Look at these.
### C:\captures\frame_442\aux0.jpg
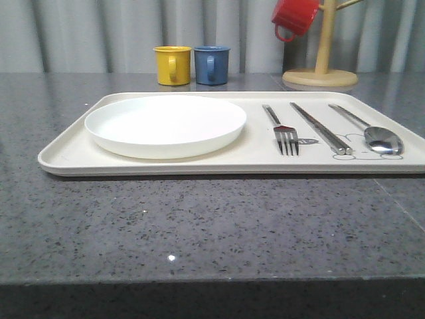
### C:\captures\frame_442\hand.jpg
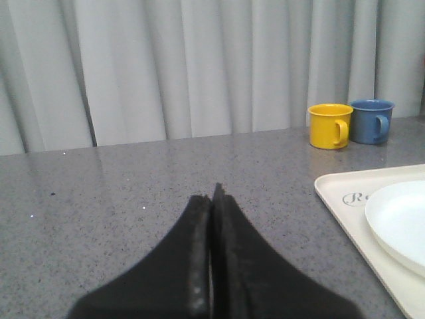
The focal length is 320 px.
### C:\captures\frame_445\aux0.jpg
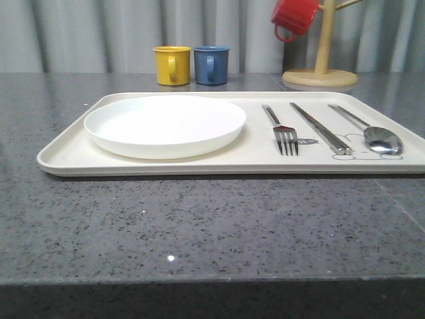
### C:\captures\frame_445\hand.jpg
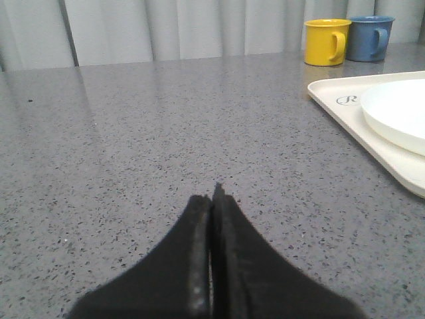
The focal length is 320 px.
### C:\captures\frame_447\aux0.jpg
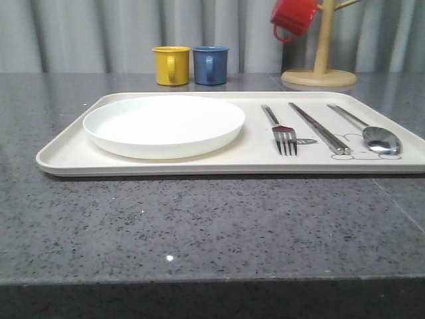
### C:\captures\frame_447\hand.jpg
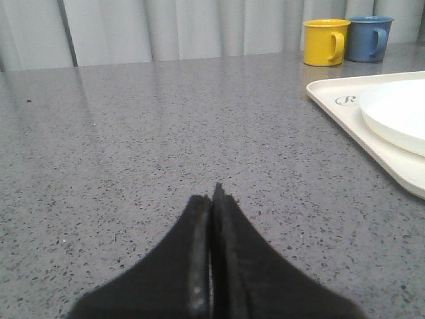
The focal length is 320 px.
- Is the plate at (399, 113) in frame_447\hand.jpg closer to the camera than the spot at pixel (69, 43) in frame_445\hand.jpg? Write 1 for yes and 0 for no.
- 1
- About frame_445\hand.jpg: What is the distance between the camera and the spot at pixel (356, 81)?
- 17.7 in.
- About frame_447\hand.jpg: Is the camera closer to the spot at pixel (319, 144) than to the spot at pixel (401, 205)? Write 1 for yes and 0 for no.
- 0
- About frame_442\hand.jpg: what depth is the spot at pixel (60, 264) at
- 14.1 in.
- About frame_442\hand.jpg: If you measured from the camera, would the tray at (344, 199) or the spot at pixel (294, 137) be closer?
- The tray at (344, 199).
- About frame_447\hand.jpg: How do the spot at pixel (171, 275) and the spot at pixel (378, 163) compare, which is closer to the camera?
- The spot at pixel (171, 275).
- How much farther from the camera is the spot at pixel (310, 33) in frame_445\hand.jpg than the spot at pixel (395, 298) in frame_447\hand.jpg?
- 15.7 in.
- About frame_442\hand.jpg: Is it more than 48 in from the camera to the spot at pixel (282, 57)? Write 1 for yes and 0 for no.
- 0
